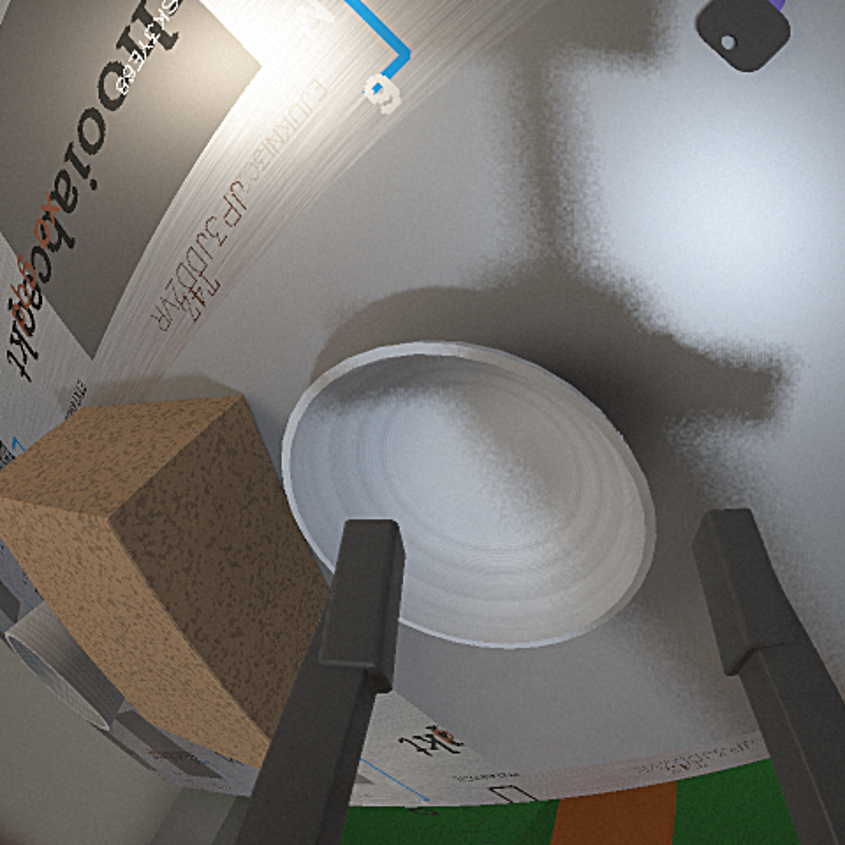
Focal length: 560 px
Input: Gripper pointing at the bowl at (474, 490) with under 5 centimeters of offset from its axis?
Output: nope
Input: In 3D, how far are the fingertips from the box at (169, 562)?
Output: 13.2 centimeters
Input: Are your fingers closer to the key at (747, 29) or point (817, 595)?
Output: the key at (747, 29)
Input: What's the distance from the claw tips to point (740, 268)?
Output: 8.9 centimeters
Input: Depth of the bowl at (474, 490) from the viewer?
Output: 18.8 centimeters
